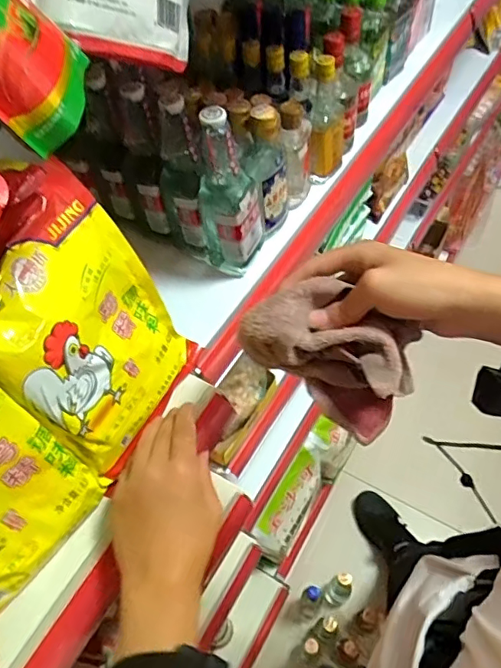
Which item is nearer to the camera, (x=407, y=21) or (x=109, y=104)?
(x=109, y=104)

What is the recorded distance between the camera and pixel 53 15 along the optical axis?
34.2 centimetres

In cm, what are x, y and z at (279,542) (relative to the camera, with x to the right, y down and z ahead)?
(6.9, 49.1, 122.9)

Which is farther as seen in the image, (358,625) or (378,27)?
(358,625)

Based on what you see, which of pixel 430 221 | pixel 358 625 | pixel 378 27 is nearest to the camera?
pixel 378 27

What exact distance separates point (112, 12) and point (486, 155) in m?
2.452

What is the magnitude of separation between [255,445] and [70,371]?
1.531 ft

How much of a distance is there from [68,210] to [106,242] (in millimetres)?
42

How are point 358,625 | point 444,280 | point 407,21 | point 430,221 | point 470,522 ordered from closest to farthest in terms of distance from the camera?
1. point 444,280
2. point 407,21
3. point 358,625
4. point 470,522
5. point 430,221

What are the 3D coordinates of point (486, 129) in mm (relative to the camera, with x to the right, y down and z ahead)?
(1031, -897, 2287)

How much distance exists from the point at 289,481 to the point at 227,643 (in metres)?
0.409

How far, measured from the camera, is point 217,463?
0.809 meters

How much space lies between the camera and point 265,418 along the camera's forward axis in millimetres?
846

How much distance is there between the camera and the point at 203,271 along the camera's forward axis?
0.646 metres

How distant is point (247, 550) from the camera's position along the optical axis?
103.3cm

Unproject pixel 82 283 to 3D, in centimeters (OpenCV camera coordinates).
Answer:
(-13.9, -4.1, 43.1)

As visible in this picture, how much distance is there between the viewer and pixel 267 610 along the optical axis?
1297 mm

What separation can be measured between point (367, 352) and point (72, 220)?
263mm

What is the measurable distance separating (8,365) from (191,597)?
219 millimetres

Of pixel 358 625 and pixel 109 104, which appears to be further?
pixel 358 625

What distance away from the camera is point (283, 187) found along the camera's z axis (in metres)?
0.636

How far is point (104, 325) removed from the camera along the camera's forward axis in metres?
0.450

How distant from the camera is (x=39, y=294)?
40.1 cm
